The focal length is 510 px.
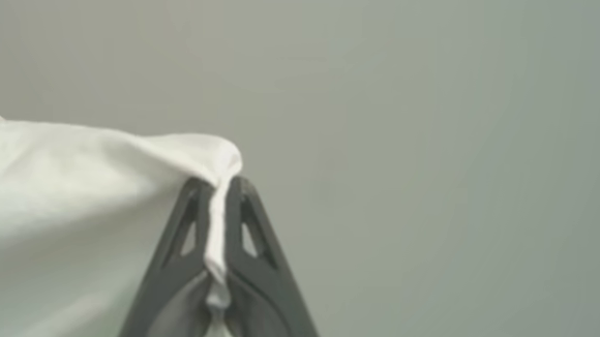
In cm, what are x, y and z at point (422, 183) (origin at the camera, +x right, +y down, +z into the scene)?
(8.2, 1.0, 37.2)

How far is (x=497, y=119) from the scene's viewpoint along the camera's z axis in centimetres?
35.6

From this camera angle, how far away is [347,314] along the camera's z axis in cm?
40.9

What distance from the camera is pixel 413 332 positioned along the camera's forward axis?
0.41 m

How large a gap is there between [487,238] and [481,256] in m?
0.01

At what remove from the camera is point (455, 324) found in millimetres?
412

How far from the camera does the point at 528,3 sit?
0.33 metres

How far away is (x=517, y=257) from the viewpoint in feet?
1.29

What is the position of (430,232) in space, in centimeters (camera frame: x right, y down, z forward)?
(9.0, 4.5, 38.6)

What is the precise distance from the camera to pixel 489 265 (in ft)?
1.29

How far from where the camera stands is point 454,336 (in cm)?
41.6

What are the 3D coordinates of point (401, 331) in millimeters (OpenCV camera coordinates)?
(75, 124, 415)

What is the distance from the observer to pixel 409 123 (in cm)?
35.6
